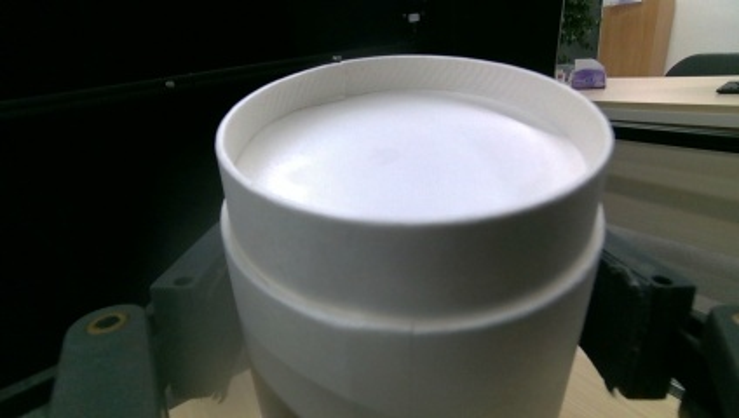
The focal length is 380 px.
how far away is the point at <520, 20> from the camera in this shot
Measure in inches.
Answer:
Depth: 52.4in.
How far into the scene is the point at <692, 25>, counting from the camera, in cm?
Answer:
Somewhere near 387.1cm.
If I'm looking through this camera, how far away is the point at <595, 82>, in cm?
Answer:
Depth: 173.9cm.
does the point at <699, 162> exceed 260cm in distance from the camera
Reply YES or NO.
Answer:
NO
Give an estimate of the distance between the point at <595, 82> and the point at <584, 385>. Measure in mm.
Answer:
Approximately 1717mm.
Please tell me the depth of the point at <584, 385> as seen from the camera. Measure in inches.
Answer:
Roughly 17.2in.
